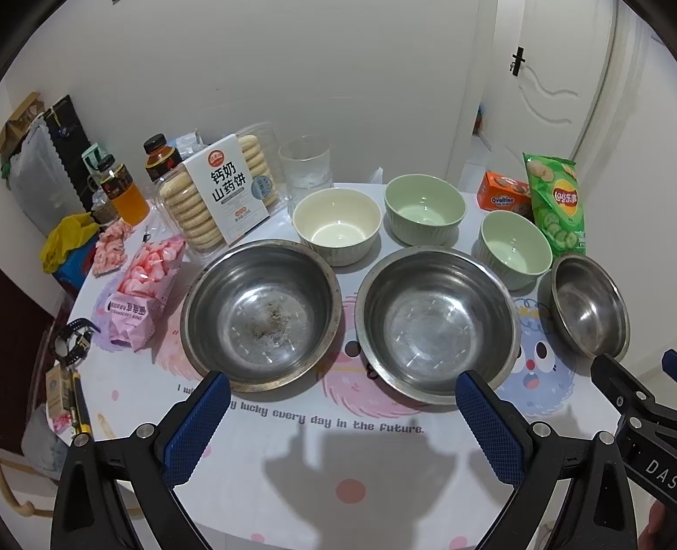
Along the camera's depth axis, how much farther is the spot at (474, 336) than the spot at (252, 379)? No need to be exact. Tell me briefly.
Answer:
Around 0.05m deeper.
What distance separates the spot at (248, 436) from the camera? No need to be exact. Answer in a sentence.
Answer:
The depth is 0.24m.
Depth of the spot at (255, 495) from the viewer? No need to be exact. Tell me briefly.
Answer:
Around 0.20m.
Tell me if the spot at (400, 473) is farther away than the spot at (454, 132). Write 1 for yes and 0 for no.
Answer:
0
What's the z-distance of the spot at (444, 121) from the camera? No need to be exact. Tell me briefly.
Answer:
0.84m, roughly.
